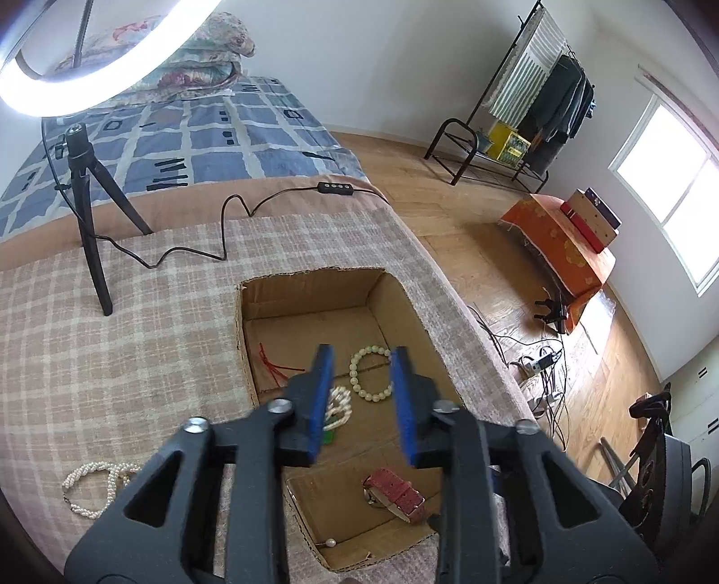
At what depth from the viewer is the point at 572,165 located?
202.9 cm

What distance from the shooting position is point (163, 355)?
0.22 metres

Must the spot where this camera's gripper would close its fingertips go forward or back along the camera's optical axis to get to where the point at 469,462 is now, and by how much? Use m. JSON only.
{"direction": "back", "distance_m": 0.075}

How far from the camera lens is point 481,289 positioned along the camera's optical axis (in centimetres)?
104.2

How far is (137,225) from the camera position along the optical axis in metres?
0.27

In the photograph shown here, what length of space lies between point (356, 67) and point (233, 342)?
63.74 inches

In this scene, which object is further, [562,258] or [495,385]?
[562,258]

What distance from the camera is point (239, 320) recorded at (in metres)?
0.21

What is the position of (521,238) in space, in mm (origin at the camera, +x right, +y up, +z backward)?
(943, 265, -1425)

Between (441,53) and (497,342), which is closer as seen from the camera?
(497,342)

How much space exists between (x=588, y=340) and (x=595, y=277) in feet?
1.29

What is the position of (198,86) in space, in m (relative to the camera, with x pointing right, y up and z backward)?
(-0.542, 0.660, -0.629)

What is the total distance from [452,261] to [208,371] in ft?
3.34

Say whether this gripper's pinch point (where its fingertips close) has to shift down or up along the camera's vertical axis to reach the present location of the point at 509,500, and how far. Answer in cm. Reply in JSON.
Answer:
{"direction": "down", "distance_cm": 2.5}

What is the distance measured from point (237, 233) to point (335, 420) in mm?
270

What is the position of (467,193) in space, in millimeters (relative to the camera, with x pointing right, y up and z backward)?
(693, 586, -1650)

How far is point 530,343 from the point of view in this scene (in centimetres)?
95.1

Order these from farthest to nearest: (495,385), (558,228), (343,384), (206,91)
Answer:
(558,228) > (206,91) > (495,385) > (343,384)

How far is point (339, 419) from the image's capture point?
239 mm

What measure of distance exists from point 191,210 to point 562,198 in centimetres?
313.3

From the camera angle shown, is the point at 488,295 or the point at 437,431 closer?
the point at 437,431

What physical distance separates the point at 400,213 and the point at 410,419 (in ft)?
3.82

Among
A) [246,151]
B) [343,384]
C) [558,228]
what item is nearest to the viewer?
[343,384]

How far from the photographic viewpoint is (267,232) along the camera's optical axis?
1.212 feet

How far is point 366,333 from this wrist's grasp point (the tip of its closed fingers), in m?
0.19

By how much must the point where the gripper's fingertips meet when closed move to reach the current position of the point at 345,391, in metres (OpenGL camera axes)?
(-0.014, -0.072, -0.129)

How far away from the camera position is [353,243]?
16.59 inches
